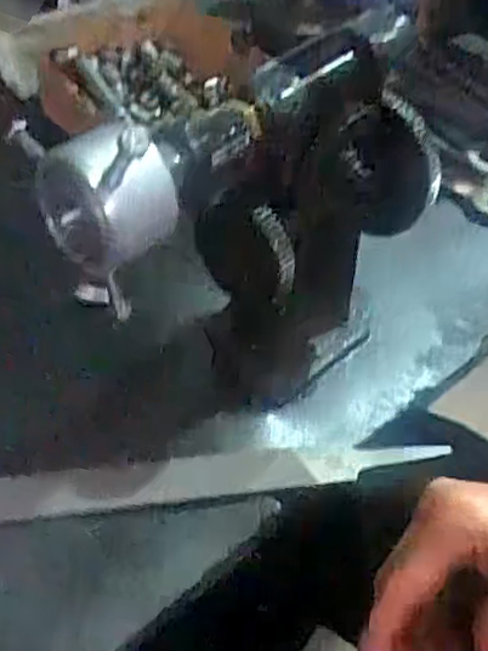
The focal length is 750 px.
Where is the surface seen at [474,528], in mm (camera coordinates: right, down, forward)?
(92, 82, 305)

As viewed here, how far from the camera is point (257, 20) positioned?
719mm

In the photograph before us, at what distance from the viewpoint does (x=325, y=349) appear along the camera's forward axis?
452 millimetres

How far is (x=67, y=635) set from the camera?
12.74 inches

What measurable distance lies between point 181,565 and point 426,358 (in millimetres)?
206

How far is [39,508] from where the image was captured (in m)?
0.361

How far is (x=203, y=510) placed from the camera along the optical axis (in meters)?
0.379

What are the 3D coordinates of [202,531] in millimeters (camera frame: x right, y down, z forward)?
(-21, 105, 374)

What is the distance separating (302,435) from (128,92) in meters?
0.306

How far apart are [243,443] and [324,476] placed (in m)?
0.047

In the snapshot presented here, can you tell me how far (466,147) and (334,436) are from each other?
28.2cm

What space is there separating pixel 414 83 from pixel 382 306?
0.866ft

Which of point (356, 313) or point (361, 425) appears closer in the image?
point (361, 425)

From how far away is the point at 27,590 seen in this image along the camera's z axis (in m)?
0.331

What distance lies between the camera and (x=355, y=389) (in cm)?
44.5

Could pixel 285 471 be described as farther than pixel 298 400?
No

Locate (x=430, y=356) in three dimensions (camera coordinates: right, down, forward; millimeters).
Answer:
(113, 21, 478)

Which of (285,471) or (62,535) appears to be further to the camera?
(285,471)

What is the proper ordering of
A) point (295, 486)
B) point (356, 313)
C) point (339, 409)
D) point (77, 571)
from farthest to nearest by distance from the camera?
point (356, 313)
point (339, 409)
point (295, 486)
point (77, 571)

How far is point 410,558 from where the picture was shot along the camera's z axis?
318 mm

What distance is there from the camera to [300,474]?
1.297ft

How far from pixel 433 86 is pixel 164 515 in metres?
0.462

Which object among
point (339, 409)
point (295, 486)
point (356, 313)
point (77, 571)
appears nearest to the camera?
point (77, 571)
